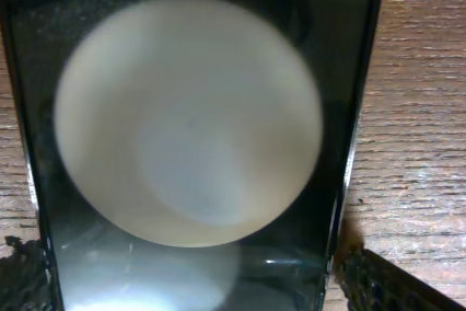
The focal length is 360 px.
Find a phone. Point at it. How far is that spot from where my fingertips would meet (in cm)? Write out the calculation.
Where the fingertips would meet: at (204, 265), depth: about 9.5 cm
Phone: at (138, 287), depth: about 9.1 cm
Forward = object depth - fingertip depth = 9.1 - 9.5 = -0.4 cm
Right of the fingertips: about -1.7 cm
Down from the fingertips: about 0.4 cm
Straight-line distance = sqrt(forward^2 + right^2 + down^2) = sqrt((-0.4)^2 + (-1.7)^2 + 0.4^2) = 1.8 cm
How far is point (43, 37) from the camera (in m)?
0.072
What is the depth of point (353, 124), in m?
0.080
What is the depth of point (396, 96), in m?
0.081
